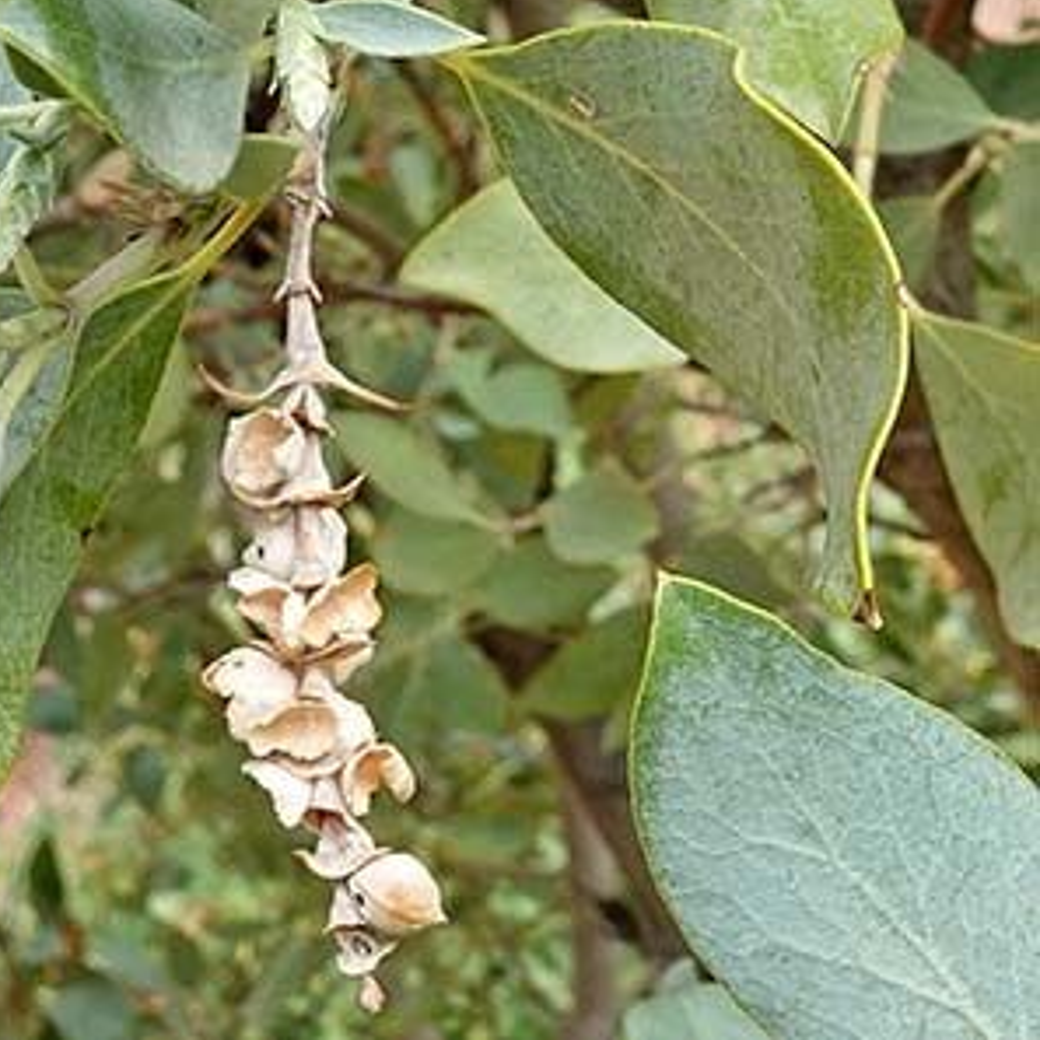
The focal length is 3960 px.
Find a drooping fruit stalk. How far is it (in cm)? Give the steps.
Position in the image: (316, 635)
Endpoints: (309, 152), (365, 1006)
Size in the image = sqrt((365 - 309)**2 + (1006 - 152)**2) = 856 px
Actual size ~ 6.8 cm
Depth = focal length * actual size / size in the image = 3960 * 6.8 / 856 = 31.5 cm
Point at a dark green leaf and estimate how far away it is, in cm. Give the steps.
Position in the image: (712, 236)
Endpoints: (551, 40), (866, 586)
Size in the image = sqrt((866 - 551)**2 + (586 - 40)**2) = 630 px
Actual size ~ 5.3 cm
Depth = focal length * actual size / size in the image = 3960 * 5.3 / 630 = 33.3 cm
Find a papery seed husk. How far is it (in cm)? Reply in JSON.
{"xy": [397, 894], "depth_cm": 31.4}
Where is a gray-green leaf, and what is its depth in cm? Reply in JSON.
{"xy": [5, 611], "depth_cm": 37.0}
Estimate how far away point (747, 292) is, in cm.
33.1
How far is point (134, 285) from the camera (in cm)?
36.1
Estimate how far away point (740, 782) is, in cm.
32.8
